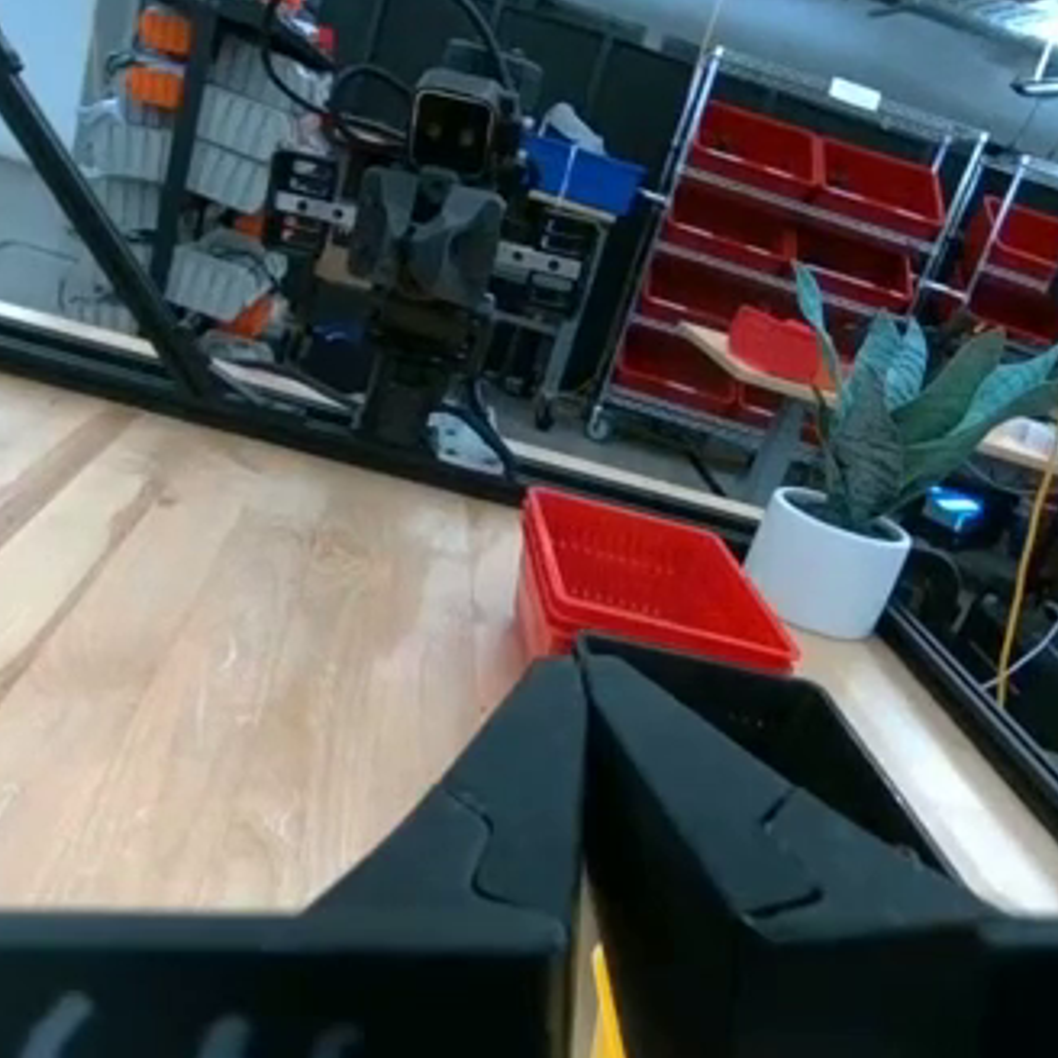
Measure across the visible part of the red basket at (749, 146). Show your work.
Actual size ≈ 48.2 cm
Opposite edges: (696, 131), (822, 173)
Size in pixels = √((822 − 696)² + (173 − 131)²) = 133 px
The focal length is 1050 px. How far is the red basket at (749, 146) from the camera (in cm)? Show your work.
Distance = focal length × actual size / size in pixels = 1050 × 48.2 / 133 = 380.5 cm
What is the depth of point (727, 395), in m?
3.938
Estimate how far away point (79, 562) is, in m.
0.493
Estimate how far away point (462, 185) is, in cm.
57.1
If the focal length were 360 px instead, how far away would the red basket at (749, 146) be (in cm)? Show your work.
Distance = focal length × actual size / size in pixels = 360 × 48.2 / 133 = 130.5 cm
